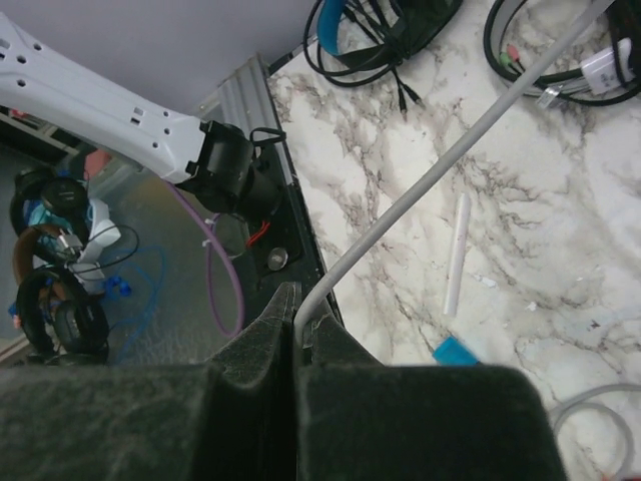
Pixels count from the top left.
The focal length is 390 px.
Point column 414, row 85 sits four hundred seventy-eight millimetres from the camera.
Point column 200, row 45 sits six hundred twenty-seven millimetres from the camera.
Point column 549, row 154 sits three hundred seventy-one millimetres from the camera.
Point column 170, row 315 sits five hundred eighty millimetres from the camera.
